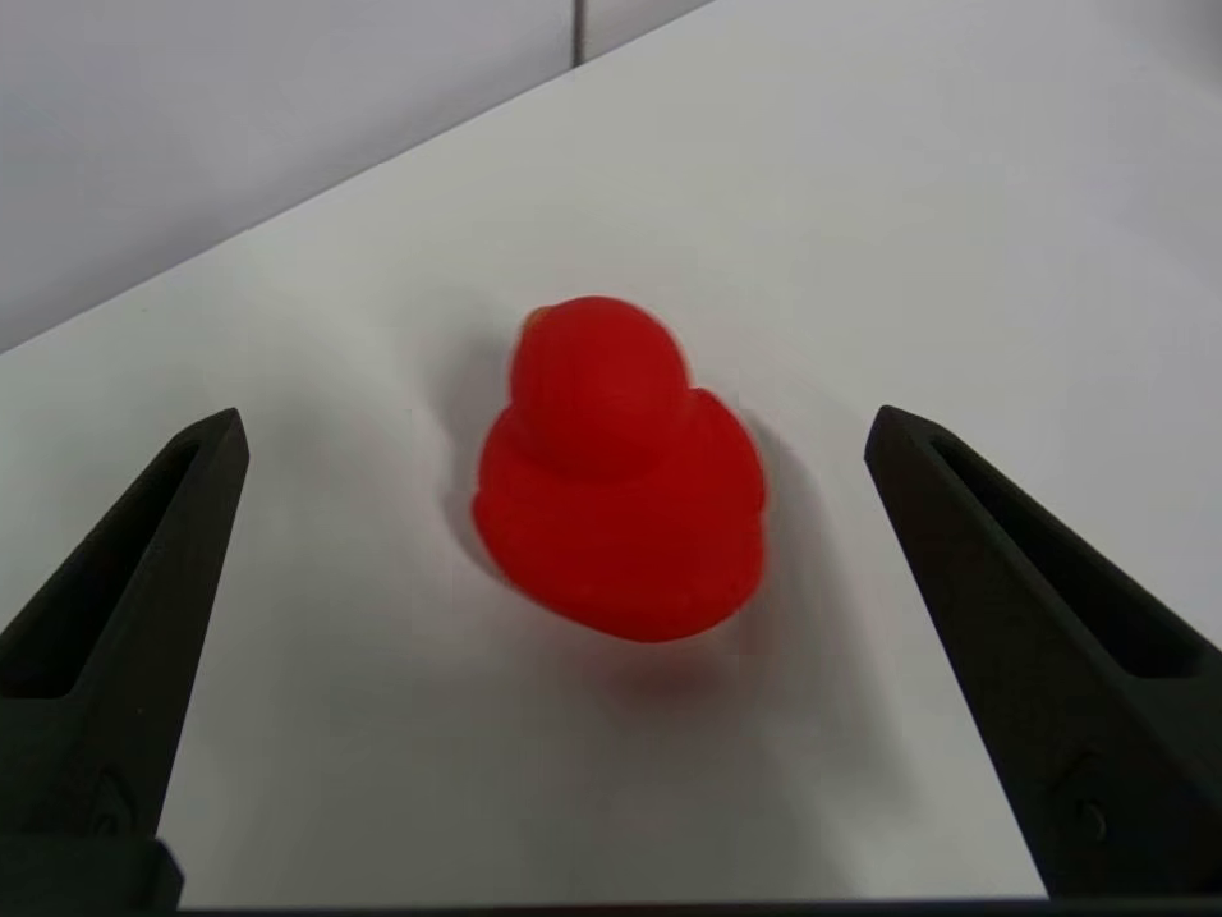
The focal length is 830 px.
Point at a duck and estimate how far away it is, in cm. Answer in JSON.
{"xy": [620, 513], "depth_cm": 12.8}
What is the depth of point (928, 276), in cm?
17.7
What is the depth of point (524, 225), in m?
0.191
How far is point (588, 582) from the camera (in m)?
0.131
